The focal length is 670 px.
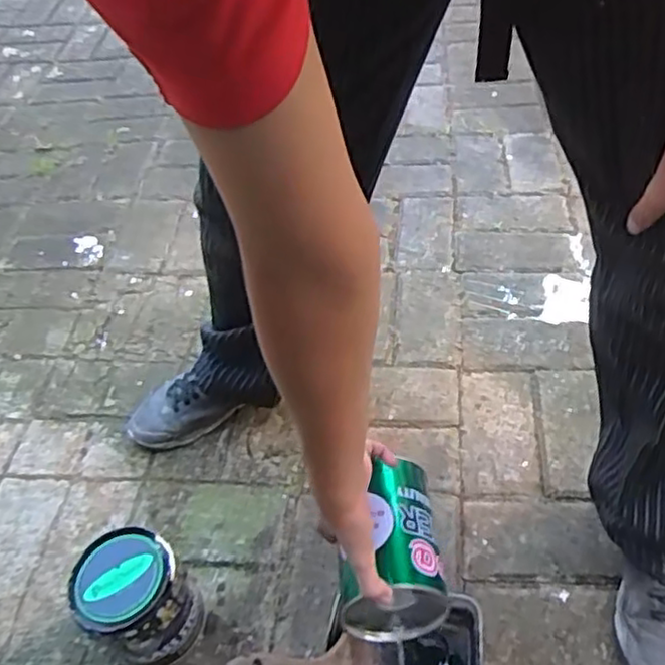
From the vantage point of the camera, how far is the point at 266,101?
25.6 cm

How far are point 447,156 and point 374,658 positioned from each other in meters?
1.00

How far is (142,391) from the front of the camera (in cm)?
106.6

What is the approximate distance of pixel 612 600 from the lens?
759 mm

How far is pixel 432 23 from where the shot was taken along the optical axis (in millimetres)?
543

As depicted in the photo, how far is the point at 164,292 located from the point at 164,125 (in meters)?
0.56

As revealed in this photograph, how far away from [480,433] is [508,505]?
0.11 meters

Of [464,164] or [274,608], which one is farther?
[464,164]

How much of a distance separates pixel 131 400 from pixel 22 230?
54.1 centimetres

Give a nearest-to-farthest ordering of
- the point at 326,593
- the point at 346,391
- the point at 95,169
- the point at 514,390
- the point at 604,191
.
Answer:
1. the point at 346,391
2. the point at 604,191
3. the point at 326,593
4. the point at 514,390
5. the point at 95,169

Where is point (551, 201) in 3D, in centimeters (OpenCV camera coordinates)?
(42.1, -25.2, 126.3)

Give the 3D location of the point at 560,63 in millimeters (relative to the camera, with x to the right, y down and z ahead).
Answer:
(168, -199, 482)

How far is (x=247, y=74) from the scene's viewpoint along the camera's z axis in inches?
9.57

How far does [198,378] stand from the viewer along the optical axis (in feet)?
3.18

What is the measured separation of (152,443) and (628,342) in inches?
25.67

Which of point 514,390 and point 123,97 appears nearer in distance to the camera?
point 514,390

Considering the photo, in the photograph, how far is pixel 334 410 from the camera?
0.44 m

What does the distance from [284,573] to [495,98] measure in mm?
1152

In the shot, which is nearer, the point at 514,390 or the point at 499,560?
the point at 499,560

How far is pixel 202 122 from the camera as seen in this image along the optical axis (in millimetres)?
263

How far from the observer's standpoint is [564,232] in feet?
3.96

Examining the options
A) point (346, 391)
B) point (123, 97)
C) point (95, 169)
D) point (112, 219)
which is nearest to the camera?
point (346, 391)

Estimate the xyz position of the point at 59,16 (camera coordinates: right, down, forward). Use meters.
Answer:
(-0.822, -0.955, 2.051)
